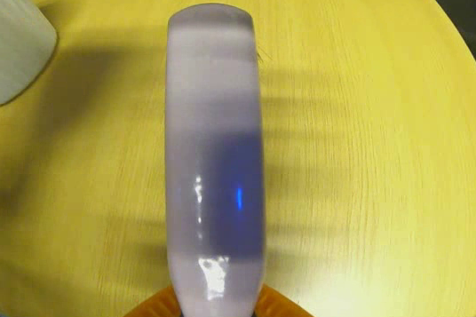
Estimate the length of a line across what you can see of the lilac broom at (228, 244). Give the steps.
Real span ≈ 3.4 cm
Opposite edges: (167, 246), (263, 244)
Span in pixels = √((263 − 167)² + (246 − 244)²) = 96 px
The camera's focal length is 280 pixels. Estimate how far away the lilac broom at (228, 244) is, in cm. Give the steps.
Depth = focal length × real span ÷ span in pixels = 280 × 3.4 ÷ 96 = 9.9 cm
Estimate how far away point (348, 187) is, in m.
0.203
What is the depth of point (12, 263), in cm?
22.4
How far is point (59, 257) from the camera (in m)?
0.219
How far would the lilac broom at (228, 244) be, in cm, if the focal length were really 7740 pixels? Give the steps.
Depth = focal length × real span ÷ span in pixels = 7740 × 3.4 ÷ 96 = 274.1 cm
